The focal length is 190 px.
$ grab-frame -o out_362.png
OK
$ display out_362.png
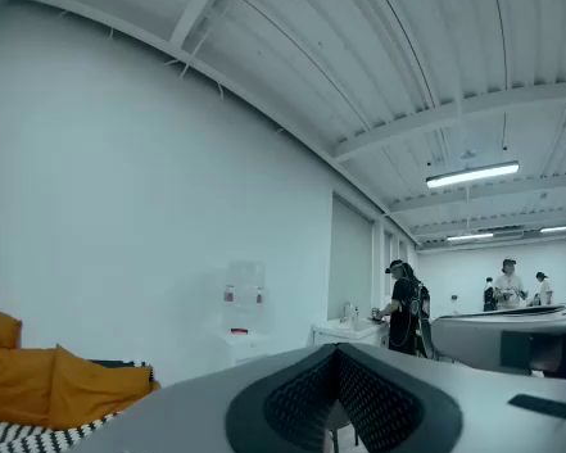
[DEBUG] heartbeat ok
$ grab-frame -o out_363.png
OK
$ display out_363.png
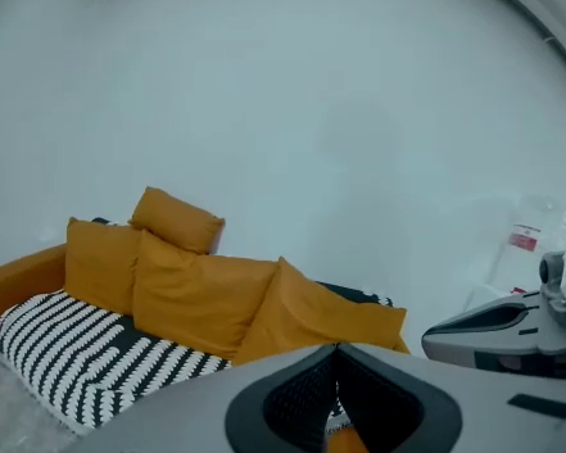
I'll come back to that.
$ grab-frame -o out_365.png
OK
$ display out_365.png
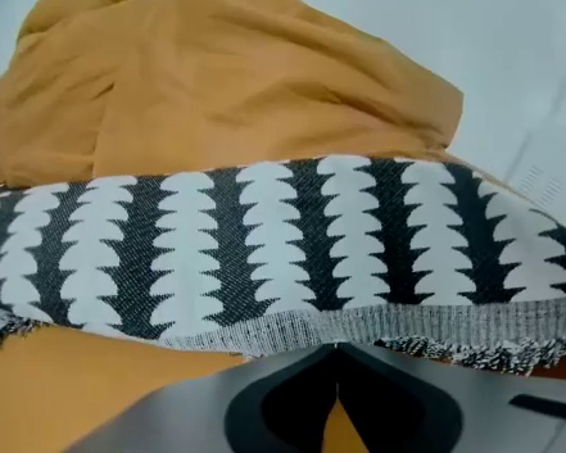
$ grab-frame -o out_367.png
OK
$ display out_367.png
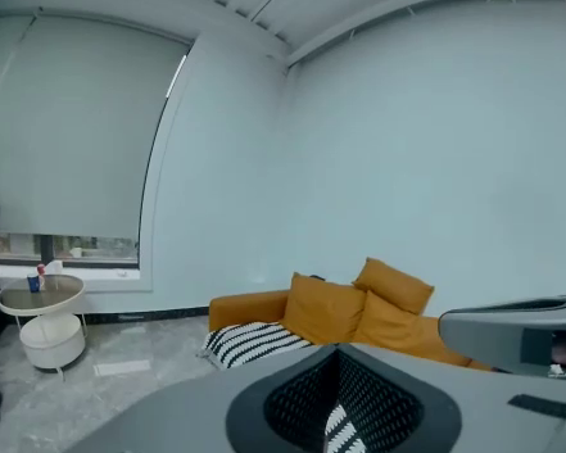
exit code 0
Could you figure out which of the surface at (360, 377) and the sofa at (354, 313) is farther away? The sofa at (354, 313).
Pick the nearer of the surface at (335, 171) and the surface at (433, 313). The surface at (433, 313).
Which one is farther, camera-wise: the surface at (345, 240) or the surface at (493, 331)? The surface at (345, 240).
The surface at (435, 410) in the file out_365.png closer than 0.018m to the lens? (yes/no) No.
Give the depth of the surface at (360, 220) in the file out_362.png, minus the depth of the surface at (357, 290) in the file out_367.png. 2.16m.
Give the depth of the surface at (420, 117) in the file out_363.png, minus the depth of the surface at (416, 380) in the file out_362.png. 0.52m.
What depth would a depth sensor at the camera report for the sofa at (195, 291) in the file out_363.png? 0.58m.
